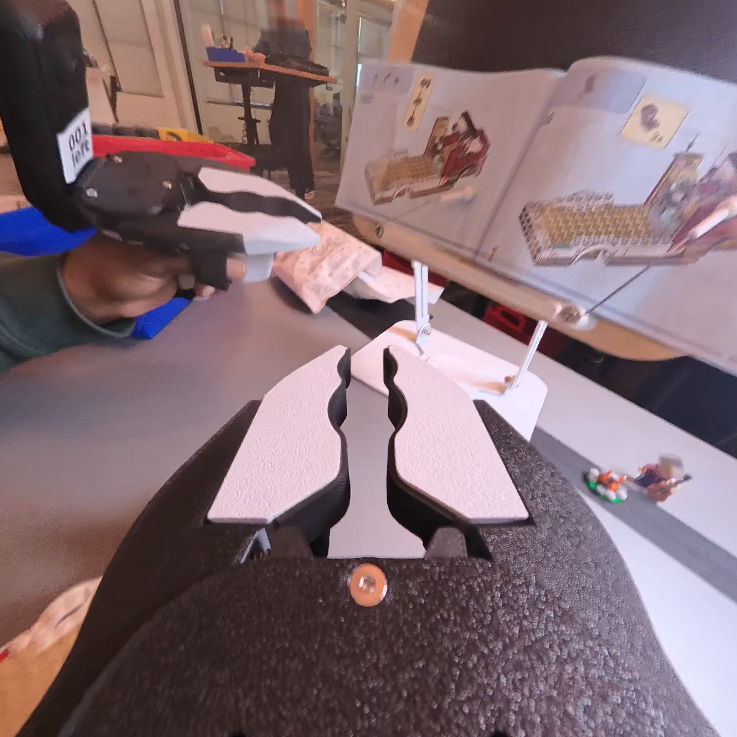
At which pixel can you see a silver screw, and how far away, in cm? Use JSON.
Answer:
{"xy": [367, 587], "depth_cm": 5.3}

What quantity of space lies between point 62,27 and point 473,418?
0.827 ft

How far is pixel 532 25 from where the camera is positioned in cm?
21.7

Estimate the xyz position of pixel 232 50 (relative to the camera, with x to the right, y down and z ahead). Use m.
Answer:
(-1.235, -2.899, 2.815)

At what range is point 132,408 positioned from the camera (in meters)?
0.306

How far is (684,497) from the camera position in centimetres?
29.9

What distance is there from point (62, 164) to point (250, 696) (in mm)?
265

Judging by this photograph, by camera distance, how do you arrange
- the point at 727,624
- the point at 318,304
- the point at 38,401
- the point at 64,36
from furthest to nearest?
the point at 318,304 → the point at 38,401 → the point at 727,624 → the point at 64,36

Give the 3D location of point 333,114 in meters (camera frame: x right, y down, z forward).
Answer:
(-0.562, -4.106, 5.000)

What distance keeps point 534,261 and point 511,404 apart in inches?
7.78

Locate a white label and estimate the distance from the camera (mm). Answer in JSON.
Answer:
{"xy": [75, 146], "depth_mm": 184}

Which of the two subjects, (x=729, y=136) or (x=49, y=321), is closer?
(x=729, y=136)

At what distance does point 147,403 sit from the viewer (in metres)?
0.313

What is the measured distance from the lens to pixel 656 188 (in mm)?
181

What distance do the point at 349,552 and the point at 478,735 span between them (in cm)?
21.5

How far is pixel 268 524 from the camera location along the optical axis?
62 mm

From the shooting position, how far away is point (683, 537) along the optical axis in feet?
0.877

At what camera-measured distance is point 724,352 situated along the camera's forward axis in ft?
0.588

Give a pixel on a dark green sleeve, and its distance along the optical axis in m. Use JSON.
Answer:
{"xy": [28, 315], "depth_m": 0.231}

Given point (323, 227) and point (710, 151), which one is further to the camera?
point (323, 227)
